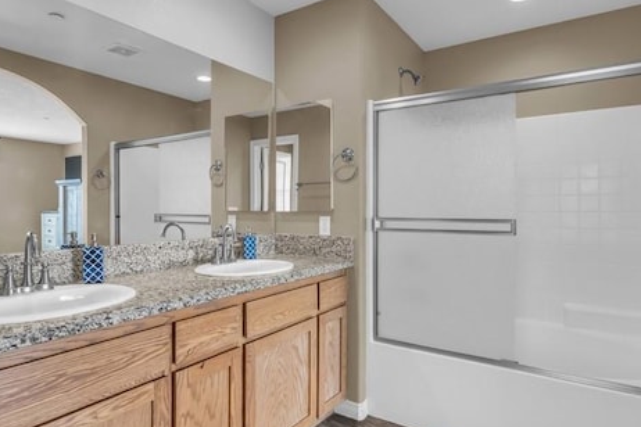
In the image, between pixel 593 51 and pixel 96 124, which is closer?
pixel 96 124

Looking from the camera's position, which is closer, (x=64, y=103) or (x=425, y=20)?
(x=64, y=103)

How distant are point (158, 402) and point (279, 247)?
1.40 meters

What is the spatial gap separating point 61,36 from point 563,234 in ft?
10.5

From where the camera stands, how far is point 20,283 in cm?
142

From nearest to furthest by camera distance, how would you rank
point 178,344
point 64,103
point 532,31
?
point 178,344, point 64,103, point 532,31

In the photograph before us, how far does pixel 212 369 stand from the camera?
148 centimetres

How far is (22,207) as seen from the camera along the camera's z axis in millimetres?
1468

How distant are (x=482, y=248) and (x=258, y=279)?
1184mm

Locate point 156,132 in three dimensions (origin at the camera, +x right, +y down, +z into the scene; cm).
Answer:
(-82, -40, 198)

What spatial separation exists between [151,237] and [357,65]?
1.47 metres

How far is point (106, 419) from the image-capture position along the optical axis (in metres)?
1.16

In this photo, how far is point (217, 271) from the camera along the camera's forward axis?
1965 mm

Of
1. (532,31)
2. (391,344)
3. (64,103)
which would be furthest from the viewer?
(532,31)

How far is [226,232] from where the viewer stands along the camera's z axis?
227 cm

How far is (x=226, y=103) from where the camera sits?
7.68 feet

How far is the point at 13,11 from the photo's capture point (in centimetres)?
144

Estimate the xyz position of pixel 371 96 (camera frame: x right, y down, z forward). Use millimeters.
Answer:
(300, -706, 2430)

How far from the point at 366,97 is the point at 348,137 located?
0.26 meters

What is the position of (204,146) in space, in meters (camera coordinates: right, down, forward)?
(-0.65, -0.38, 2.24)

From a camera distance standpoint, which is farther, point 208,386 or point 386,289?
point 386,289

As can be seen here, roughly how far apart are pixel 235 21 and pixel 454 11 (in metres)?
1.41

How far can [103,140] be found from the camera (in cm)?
174
